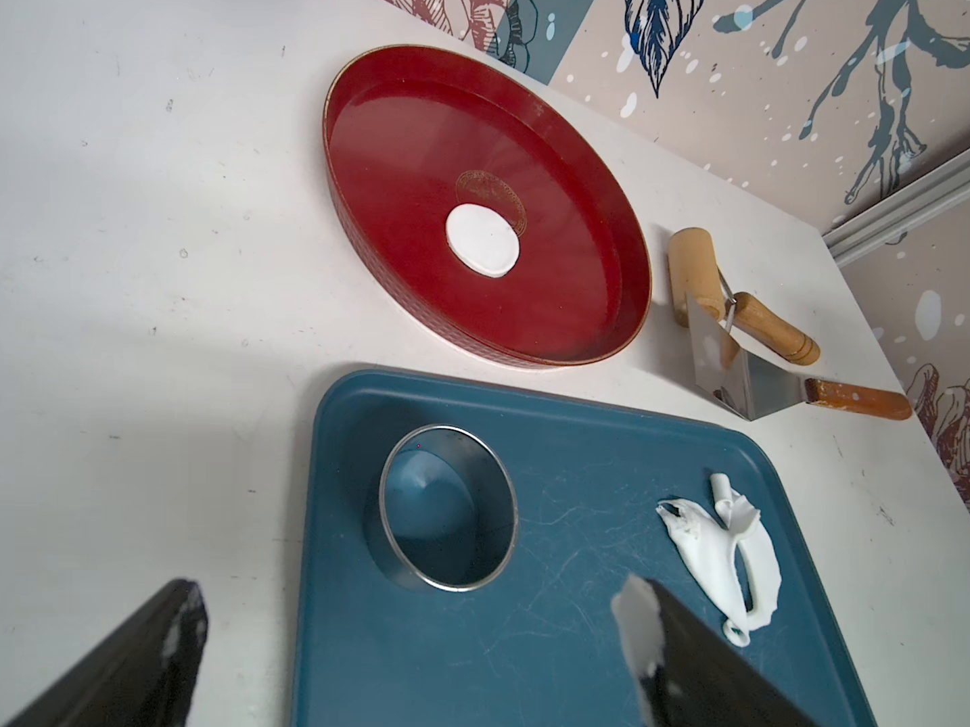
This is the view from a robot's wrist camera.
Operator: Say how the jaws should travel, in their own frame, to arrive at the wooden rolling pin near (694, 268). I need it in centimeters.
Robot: The TCP reaches the wooden rolling pin near (694, 268) after a tool-frame translation of 26.0 centimeters right, 5.0 centimeters down and 34.7 centimeters forward.
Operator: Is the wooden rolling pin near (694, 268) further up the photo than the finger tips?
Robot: Yes.
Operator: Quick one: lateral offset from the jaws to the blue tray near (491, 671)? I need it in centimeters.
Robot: The off-center distance of the blue tray near (491, 671) from the gripper centerline is 3.6 centimeters right.
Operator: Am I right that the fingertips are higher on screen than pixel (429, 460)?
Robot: No.
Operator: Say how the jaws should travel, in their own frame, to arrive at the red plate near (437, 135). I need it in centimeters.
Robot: Measured from the fingertips in the end effector's frame, the red plate near (437, 135) lies 1.7 centimeters right, 5.6 centimeters up and 36.9 centimeters forward.
